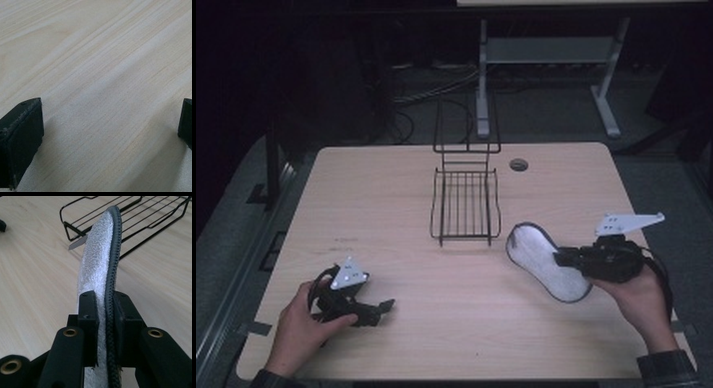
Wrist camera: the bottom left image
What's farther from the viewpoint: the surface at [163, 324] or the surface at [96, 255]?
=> the surface at [163, 324]
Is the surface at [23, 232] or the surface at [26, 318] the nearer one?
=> the surface at [26, 318]
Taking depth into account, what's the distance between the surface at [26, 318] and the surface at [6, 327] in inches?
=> about 1.2 inches
